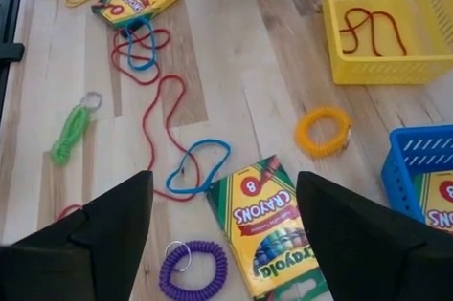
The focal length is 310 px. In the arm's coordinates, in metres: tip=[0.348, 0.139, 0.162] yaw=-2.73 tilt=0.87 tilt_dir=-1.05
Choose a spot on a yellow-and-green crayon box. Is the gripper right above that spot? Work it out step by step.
Yellow-and-green crayon box: at (251, 196)
Where the gripper would land: (234, 249)
Offset right in the image ≈ 0.017 m
Offset up in the image ≈ 0.044 m
Image right, in the arm's axes = (cos(yaw), sin(yaw)) = (cos(-2.73), sin(-2.73)) = (-0.916, -0.400)
Image up, in the arm's axes = (-sin(yaw), cos(yaw)) = (0.400, -0.916)
Move = offset right · image right + offset up · image up = 0.017 · (-0.916, -0.400) + 0.044 · (0.400, -0.916) = (0.002, -0.047) m
New position = tip + move = (0.348, 0.139) + (0.002, -0.047) = (0.350, 0.092) m
Length of the move = √(0.002² + (-0.047)²) = 0.047 m
Lined up (within 0.02 m)? 0.047 ≥ 0.02, so no
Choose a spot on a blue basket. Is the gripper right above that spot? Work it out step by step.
Blue basket: at (442, 147)
Where the gripper would land: (234, 249)
Offset right in the image ≈ 0.168 m
Offset up in the image ≈ 0.070 m
Image right, in the arm's axes = (cos(yaw), sin(yaw)) = (cos(-2.73), sin(-2.73)) = (-0.916, -0.400)
Image up, in the arm's axes = (-sin(yaw), cos(yaw)) = (0.400, -0.916)
Move = offset right · image right + offset up · image up = 0.168 · (-0.916, -0.400) + 0.070 · (0.400, -0.916) = (-0.126, -0.131) m
New position = tip + move = (0.348, 0.139) + (-0.126, -0.131) = (0.222, 0.008) m
Length of the move = √((-0.126)² + (-0.131)²) = 0.182 m
Lined up (within 0.02 m)? 0.182 ≥ 0.02, so no
